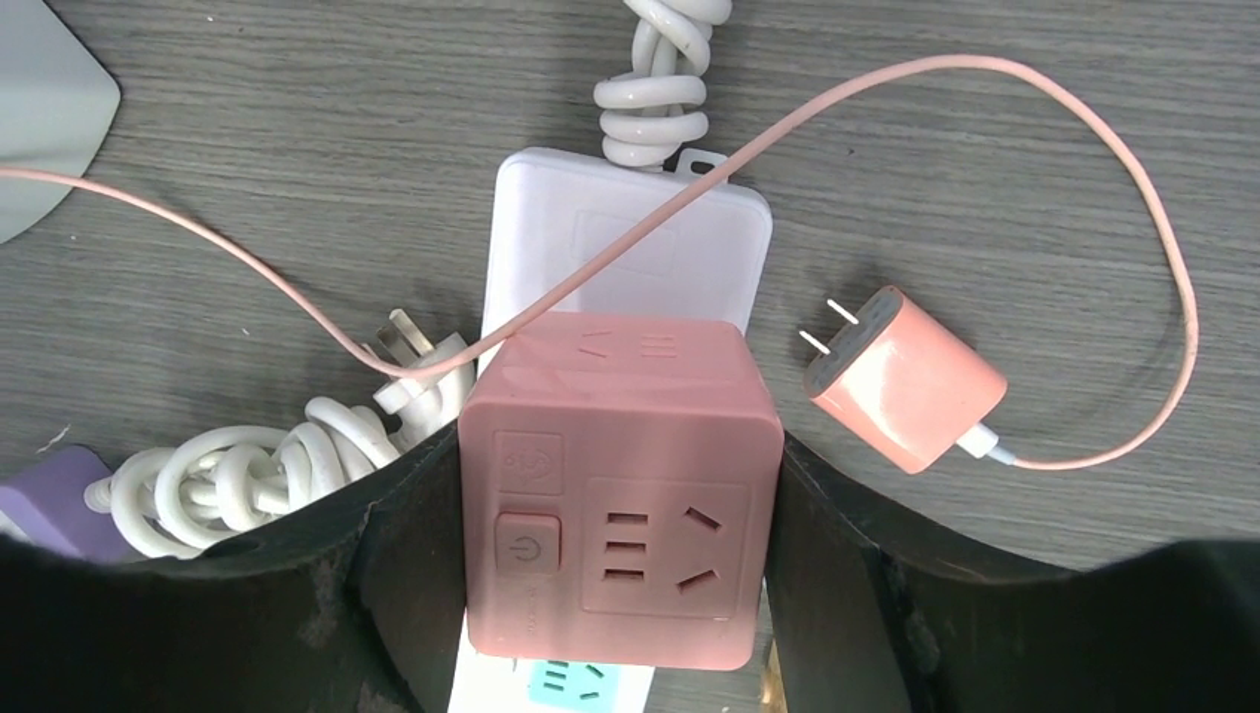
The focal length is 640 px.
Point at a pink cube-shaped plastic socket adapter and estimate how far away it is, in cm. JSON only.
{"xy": [623, 430], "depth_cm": 11.2}
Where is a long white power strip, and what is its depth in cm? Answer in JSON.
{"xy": [571, 199], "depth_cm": 17.8}
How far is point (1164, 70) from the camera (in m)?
0.177
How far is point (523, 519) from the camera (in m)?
0.116
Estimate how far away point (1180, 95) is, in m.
0.179
